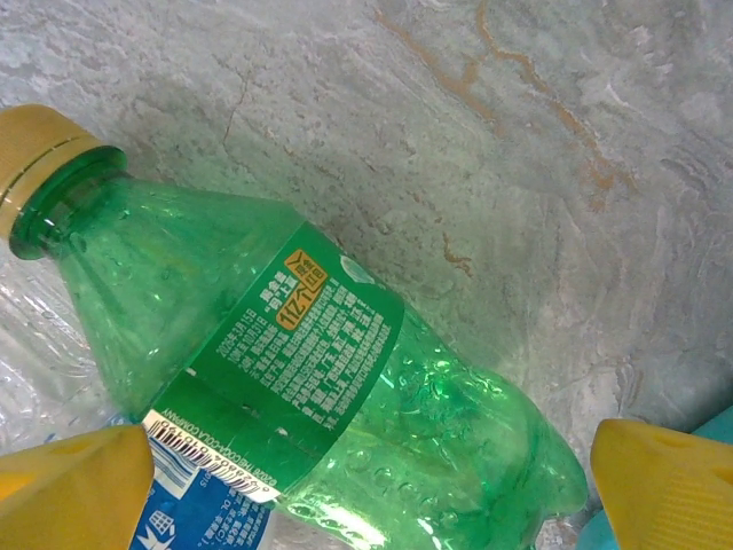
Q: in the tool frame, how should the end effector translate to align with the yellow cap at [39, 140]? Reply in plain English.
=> The move is 2.6 in left and 2.3 in up.
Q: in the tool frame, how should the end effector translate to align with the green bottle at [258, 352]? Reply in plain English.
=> The move is 0.9 in left and 0.9 in up.
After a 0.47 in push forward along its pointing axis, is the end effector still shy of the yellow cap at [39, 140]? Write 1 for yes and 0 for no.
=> 1
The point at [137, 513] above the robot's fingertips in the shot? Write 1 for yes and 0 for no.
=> 0.
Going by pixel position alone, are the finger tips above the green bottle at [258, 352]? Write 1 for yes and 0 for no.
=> 0.
